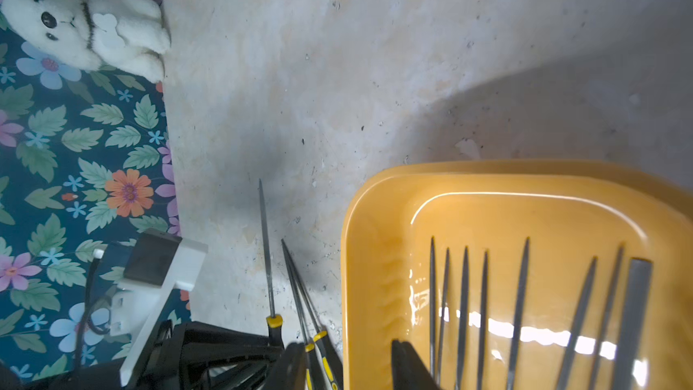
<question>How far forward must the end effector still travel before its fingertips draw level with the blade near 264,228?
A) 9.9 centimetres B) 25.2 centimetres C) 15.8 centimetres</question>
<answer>B</answer>
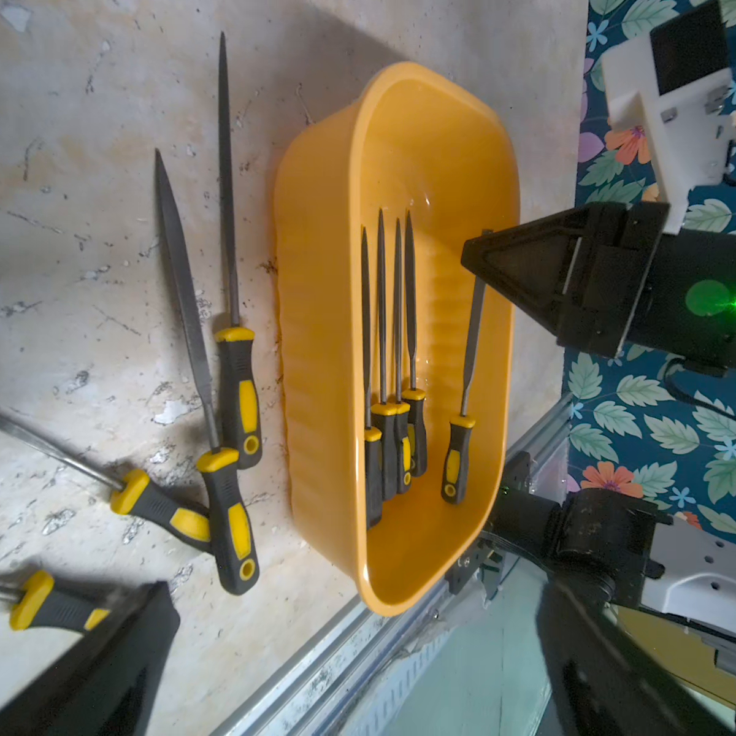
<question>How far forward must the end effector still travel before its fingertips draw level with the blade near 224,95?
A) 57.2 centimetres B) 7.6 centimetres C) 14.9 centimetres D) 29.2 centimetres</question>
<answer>C</answer>
